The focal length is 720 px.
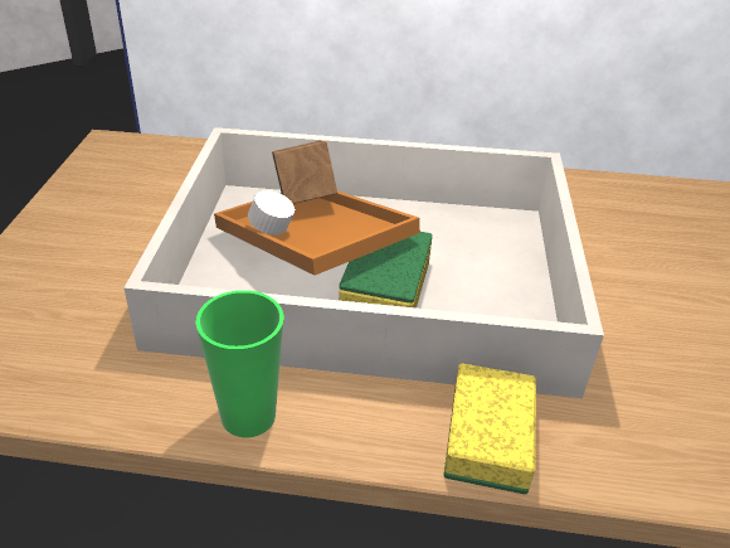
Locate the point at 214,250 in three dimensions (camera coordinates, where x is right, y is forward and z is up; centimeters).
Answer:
(-16.4, 76.9, 2.6)

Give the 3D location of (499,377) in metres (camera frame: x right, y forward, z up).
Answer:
(0.111, 0.604, -0.086)

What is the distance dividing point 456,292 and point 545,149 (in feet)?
1.61

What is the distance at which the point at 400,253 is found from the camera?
0.71 metres

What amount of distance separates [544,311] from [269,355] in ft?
1.02

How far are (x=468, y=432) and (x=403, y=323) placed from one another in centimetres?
10.3

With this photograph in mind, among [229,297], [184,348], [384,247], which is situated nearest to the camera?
[229,297]

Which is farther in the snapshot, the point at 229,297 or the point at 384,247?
the point at 384,247

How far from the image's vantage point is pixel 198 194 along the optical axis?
2.492 ft

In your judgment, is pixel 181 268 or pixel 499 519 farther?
pixel 181 268

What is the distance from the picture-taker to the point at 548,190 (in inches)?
31.84

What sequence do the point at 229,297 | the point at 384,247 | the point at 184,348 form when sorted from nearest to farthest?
the point at 229,297 → the point at 184,348 → the point at 384,247

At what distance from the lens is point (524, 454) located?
1.783 feet

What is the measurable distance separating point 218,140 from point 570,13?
1.734 ft

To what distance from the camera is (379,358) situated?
625mm

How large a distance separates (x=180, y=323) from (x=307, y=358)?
116mm

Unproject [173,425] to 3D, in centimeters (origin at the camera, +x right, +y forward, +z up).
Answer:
(-15.9, 58.5, -12.5)

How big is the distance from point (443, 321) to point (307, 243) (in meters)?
0.18

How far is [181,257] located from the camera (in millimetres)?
723

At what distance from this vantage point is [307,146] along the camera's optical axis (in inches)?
29.16

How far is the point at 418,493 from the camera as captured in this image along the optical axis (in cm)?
55.2

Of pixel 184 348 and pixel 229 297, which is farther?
pixel 184 348

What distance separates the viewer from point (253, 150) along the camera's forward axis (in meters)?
0.84
